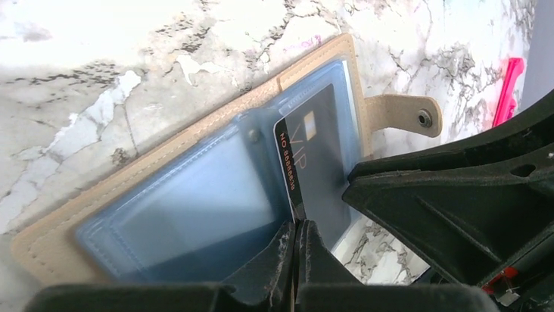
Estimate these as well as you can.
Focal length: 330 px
> Scanning sideways across the image, starting from which edge, right or left, would the card holder seen at (48,253) turn up later?
Right
> If a marble started at the card holder seen at (48,253) and rolled straight toward the left edge of the photo, would it cross the photo's centre line?
No
